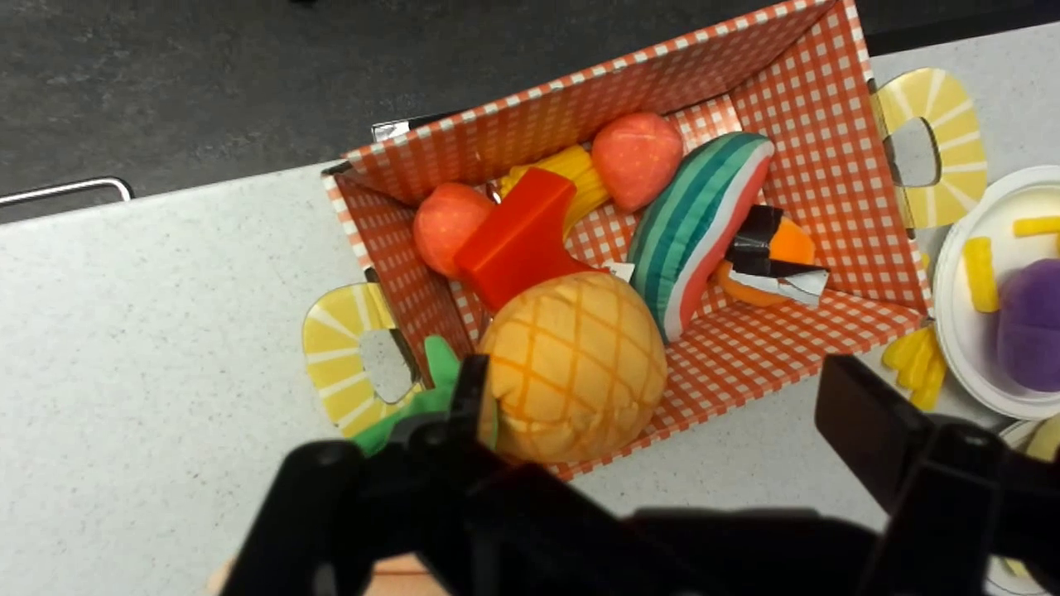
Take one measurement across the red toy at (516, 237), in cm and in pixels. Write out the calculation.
True size ≈ 6.0 cm
Edges: (456, 264), (563, 218)
Size in the image = √((563 − 456)² + (264 − 218)²) = 116 px
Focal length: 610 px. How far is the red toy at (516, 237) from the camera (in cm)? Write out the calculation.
Depth = focal length × true size / size in the image = 610 × 6.0 / 116 = 31.6 cm
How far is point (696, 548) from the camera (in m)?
0.088
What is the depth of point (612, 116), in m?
0.337
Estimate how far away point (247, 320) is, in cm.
36.0
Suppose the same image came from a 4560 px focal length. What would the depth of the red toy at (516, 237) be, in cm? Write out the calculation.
Depth = focal length × true size / size in the image = 4560 × 6.0 / 116 = 235.9 cm
